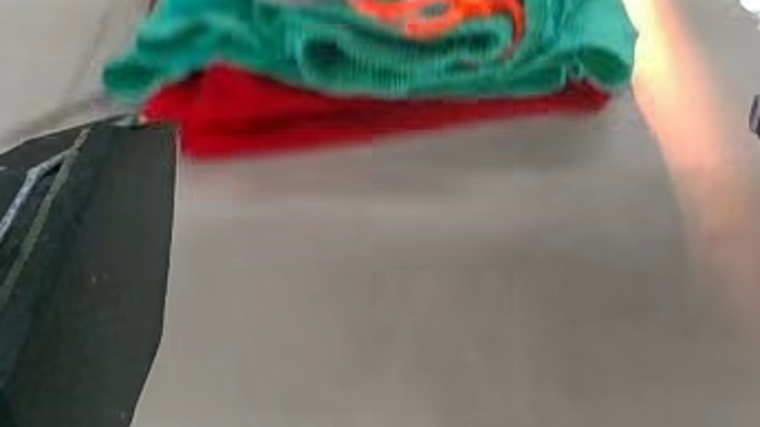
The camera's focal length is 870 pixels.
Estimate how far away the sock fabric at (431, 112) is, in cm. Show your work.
Real size ≈ 21.2 cm
Edges: (144, 112), (589, 112)
Size in pixels = 589 - 144 = 445 px
Depth = focal length · real size / size in pixels = 870 · 21.2 / 445 = 41.4 cm
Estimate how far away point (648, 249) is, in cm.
33.3
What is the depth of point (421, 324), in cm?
31.2
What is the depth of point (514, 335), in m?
0.30
